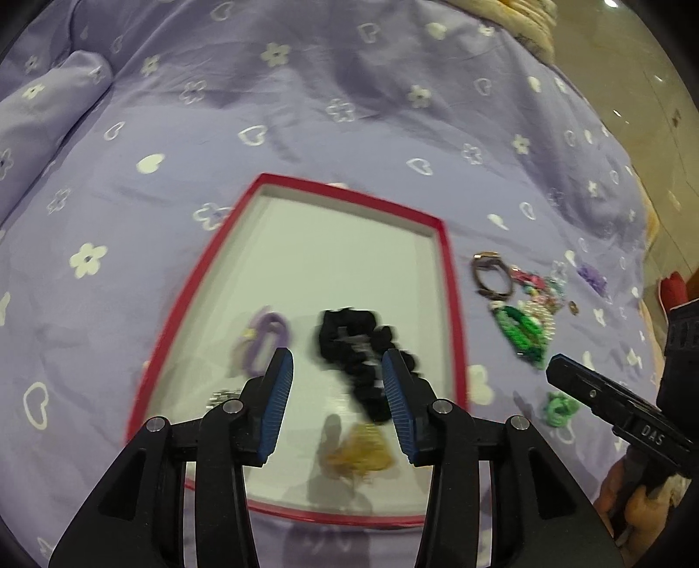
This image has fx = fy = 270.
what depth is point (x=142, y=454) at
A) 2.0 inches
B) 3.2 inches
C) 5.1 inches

A

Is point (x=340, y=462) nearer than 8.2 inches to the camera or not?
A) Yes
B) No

A

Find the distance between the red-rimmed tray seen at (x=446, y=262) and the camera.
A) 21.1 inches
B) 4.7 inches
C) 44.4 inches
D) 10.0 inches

D

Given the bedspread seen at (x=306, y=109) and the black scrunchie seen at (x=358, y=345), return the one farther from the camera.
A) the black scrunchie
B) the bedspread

B

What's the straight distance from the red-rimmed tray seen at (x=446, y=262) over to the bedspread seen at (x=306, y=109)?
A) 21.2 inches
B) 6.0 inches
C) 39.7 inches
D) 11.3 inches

D

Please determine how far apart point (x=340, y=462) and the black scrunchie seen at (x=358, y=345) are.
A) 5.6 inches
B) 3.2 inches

B

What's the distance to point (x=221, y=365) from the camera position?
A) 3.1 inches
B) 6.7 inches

B

